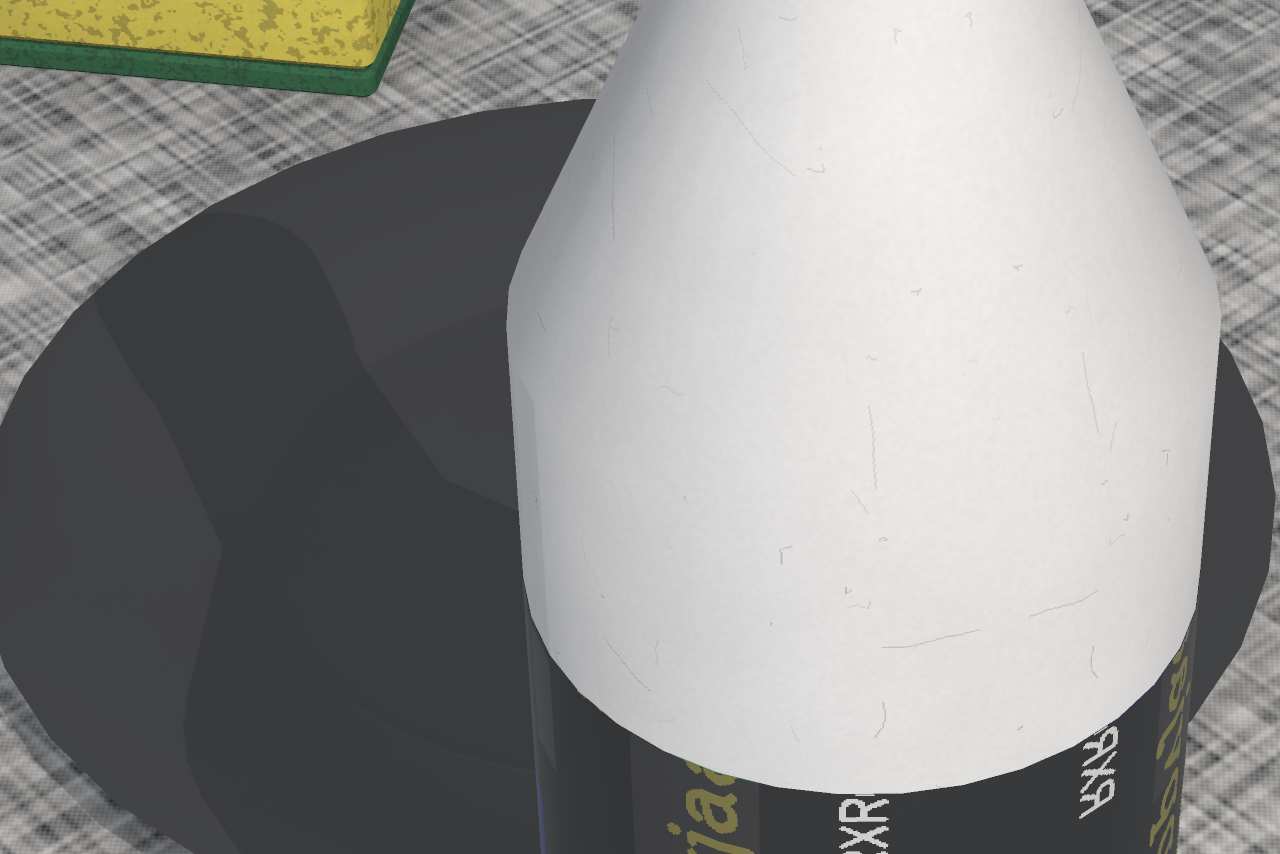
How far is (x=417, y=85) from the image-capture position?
0.771 metres

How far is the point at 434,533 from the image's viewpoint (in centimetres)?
66.2

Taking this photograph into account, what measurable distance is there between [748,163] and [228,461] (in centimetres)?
31.0

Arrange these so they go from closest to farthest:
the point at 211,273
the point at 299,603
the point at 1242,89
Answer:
the point at 299,603 → the point at 211,273 → the point at 1242,89

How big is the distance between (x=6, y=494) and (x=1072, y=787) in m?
0.288

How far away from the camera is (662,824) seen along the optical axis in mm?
420

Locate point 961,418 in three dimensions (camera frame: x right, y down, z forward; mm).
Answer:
(32, -1, 381)

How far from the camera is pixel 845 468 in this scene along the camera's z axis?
1.253 feet

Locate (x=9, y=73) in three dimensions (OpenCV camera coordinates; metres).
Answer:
(-0.127, -0.071, 0.779)

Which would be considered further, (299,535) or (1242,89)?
(1242,89)

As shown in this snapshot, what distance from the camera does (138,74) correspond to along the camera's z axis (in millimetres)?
775

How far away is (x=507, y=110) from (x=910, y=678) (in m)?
0.357

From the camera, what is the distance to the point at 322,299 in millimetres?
703

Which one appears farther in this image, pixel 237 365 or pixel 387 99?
pixel 387 99

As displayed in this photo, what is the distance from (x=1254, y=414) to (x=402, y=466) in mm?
147

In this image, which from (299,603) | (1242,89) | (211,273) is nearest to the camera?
(299,603)

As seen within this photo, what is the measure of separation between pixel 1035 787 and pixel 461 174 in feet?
1.098

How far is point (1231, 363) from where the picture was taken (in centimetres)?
67.4

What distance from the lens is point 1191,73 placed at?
766 mm

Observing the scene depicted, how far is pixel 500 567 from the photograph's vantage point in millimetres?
654

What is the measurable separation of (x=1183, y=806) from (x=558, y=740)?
0.674 feet

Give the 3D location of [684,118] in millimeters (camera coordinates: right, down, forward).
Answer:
(4, -30, 380)
